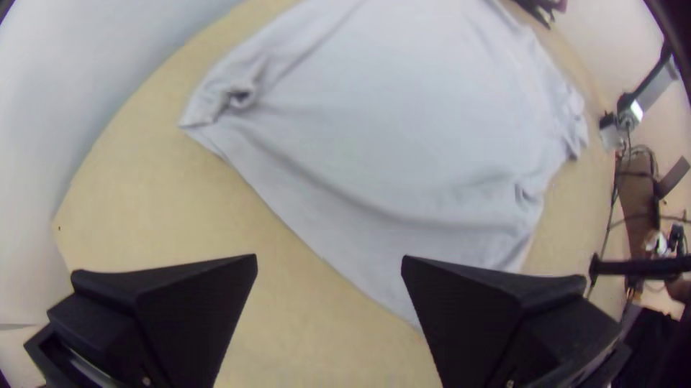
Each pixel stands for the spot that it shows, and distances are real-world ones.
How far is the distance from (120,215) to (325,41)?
330 mm

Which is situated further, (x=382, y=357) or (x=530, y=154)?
(x=530, y=154)

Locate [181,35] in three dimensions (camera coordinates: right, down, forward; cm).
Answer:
(-22.3, -24.8, 26.6)

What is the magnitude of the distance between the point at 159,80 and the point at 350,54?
253 millimetres

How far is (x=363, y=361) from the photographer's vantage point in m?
0.210

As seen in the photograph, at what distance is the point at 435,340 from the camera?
0.074 m

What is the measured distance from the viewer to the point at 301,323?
214 mm

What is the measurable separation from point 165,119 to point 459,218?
13.89 inches

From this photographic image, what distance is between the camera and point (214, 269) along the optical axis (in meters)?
0.071

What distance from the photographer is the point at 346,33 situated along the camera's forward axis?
0.269 metres

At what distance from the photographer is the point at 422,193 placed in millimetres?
240

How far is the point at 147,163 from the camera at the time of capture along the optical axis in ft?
0.755

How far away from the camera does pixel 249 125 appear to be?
24.2cm

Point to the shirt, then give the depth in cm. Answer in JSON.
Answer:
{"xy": [403, 129], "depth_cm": 24.9}

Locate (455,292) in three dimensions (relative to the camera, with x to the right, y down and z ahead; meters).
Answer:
(0.040, 0.030, 0.067)

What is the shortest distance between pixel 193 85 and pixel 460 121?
325 millimetres
